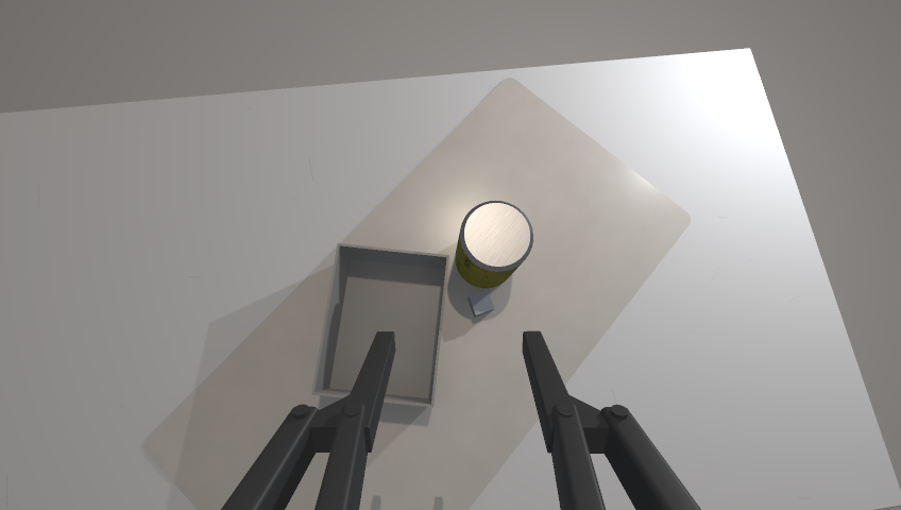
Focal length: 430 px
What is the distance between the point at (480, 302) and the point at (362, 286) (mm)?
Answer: 143 mm
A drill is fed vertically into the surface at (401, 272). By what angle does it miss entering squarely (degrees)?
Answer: 0 degrees
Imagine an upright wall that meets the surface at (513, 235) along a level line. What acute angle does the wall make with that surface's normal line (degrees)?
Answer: 0 degrees
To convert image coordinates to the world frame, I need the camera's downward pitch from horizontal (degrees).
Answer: 76 degrees
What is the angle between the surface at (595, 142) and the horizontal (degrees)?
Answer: 5 degrees
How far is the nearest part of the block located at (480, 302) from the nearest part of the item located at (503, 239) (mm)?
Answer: 5 mm
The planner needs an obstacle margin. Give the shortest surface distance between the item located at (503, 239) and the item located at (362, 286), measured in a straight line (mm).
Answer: 10 mm
